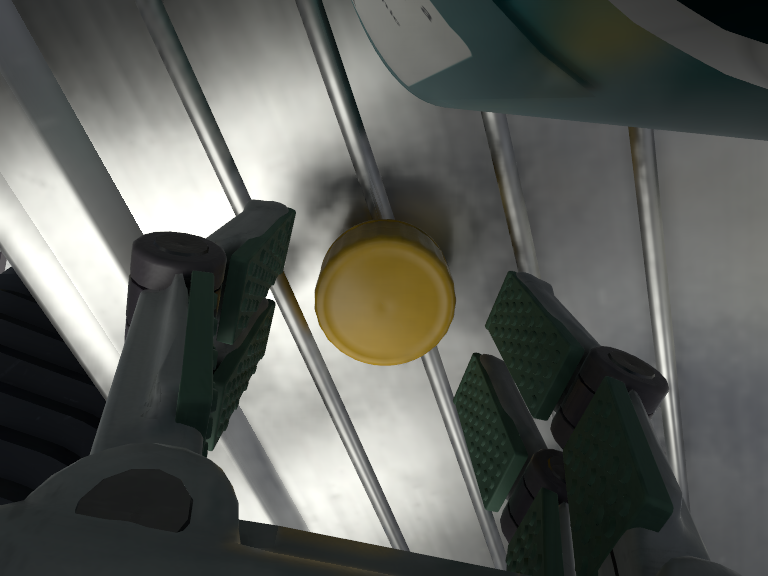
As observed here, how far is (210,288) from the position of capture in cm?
7.3

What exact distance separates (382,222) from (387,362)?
0.157ft

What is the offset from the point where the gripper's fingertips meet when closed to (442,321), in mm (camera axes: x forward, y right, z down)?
(19, 20, -3)

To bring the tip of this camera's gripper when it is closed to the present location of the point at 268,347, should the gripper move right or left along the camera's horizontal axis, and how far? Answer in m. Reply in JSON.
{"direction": "left", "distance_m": 0.045}

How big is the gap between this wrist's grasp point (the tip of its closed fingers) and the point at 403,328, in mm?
22

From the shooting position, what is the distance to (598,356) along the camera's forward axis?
9.2cm

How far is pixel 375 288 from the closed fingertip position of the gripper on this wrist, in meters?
0.020

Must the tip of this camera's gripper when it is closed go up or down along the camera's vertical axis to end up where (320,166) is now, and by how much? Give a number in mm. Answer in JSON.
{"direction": "up", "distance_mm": 55}

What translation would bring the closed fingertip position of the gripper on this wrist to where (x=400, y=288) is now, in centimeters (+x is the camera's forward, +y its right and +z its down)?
(1.5, 0.6, -1.4)

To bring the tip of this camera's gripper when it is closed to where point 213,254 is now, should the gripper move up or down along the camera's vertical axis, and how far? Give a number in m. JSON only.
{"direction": "up", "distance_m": 0.020}

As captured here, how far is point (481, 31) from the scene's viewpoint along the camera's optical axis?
0.028 metres

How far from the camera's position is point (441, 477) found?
0.205 meters

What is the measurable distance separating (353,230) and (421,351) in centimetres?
4.7

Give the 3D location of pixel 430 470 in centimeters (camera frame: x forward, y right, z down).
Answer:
(20.4, 2.1, 8.3)

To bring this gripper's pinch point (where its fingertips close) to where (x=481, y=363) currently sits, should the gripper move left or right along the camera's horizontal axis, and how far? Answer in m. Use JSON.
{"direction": "right", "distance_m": 0.031}

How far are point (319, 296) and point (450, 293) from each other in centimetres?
4.2

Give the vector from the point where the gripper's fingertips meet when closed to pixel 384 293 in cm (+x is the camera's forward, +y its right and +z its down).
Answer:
(1.6, 0.1, -1.2)

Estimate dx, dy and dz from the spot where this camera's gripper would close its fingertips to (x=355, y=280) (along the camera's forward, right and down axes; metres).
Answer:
(0.014, -0.008, -0.016)

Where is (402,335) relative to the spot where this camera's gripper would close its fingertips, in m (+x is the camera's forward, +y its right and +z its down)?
(0.021, 0.007, 0.002)

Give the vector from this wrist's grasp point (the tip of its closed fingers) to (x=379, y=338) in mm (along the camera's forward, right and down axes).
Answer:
(22, -1, 3)
